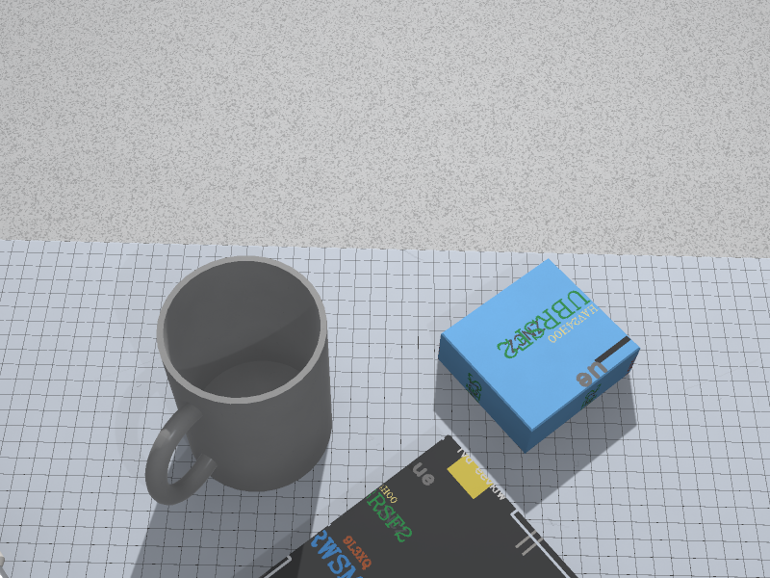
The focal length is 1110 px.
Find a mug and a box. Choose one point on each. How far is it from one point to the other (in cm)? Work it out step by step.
Mug: pixel (243, 354), depth ~ 60.3 cm
Box: pixel (536, 354), depth ~ 58.8 cm
Difference across the image ~ 15.7 cm
Depth difference = 60.3 - 58.8 = 1.5 cm
Distance = sqrt(difference across the image**2 + depth difference**2) = sqrt(15.7**2 + 1.5**2) = 15.8 cm
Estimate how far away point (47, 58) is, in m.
1.879
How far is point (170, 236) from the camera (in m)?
1.696
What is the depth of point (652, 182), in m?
1.767
